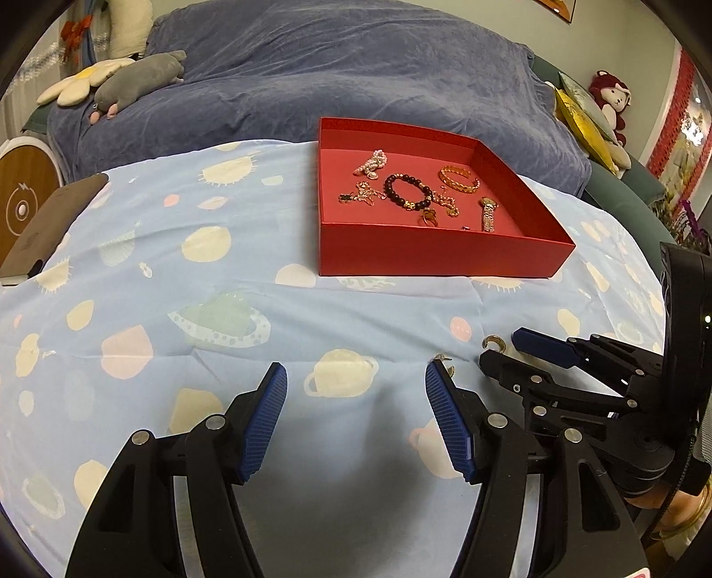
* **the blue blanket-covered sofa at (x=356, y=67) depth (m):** 0.798
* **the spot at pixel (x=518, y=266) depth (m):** 0.218
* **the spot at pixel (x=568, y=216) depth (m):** 0.364
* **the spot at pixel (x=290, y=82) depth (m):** 0.649
